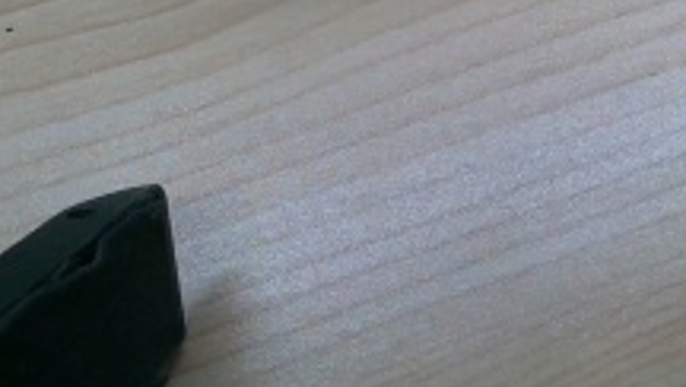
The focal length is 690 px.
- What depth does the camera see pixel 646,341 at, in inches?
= 3.6
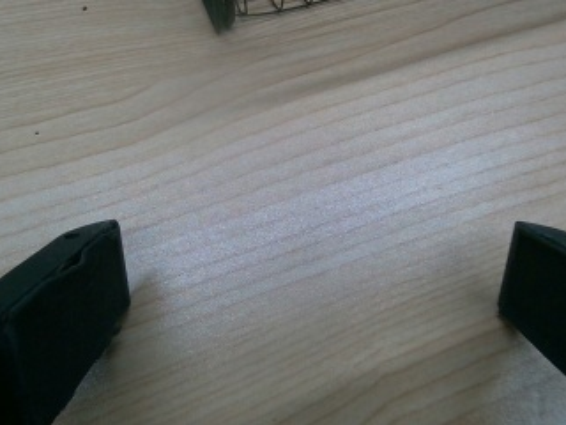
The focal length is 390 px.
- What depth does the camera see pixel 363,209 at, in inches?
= 4.3
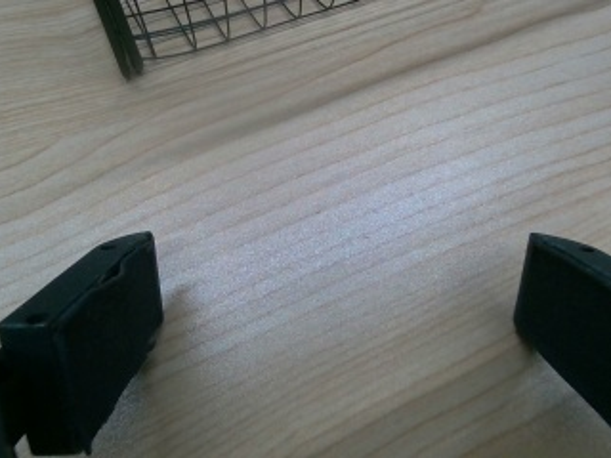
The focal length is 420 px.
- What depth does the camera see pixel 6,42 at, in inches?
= 5.6
